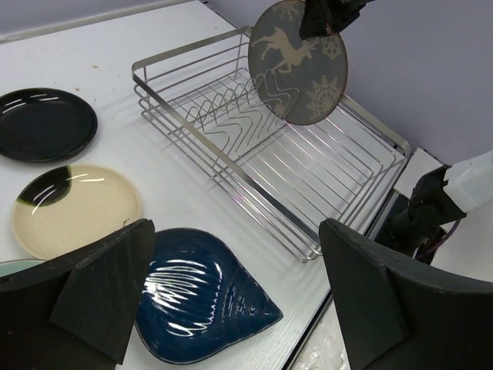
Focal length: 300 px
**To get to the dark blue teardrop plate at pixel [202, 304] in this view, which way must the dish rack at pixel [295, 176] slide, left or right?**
left

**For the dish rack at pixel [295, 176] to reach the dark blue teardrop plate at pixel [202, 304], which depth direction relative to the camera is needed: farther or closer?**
closer

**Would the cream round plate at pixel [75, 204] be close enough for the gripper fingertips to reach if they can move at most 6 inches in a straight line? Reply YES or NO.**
NO

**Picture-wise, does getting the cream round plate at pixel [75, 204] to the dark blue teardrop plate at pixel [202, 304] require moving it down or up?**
down

